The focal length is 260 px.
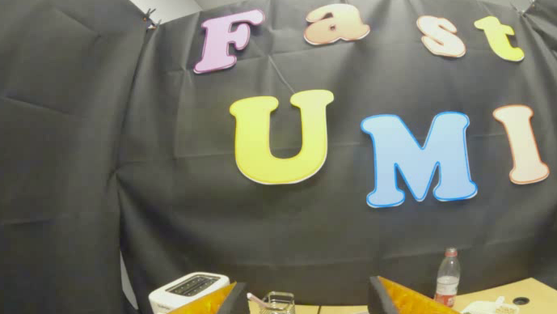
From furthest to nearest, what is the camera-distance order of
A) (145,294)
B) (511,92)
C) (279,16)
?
1. (279,16)
2. (145,294)
3. (511,92)

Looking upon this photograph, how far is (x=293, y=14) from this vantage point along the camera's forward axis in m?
0.98

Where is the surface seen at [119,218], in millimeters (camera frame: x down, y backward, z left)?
(263, -870, 646)

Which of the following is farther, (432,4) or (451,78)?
(432,4)

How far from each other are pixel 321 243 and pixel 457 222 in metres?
0.44

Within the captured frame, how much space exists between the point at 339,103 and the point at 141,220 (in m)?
0.87

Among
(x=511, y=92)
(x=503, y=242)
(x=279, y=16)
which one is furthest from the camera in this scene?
(x=279, y=16)

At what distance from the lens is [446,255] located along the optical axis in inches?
20.64

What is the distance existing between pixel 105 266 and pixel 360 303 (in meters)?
0.92

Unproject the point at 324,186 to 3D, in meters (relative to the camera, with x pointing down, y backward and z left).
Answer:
(0.102, -0.770, -0.139)

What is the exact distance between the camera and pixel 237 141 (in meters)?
0.86

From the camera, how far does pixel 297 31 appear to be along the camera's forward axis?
3.079ft

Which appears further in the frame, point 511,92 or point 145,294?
point 145,294

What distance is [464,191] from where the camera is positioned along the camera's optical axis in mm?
648

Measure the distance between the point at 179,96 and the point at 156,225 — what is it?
0.57 meters

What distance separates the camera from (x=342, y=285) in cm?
68.8

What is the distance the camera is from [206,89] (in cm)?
94.9

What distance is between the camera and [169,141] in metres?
0.92

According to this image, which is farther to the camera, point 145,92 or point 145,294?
point 145,92

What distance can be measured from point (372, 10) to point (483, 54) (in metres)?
0.52

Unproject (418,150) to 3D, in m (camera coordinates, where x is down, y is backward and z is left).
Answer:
(-0.027, -0.723, -0.434)

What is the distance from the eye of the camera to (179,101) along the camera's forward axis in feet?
3.16

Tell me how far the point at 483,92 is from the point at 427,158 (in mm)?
401
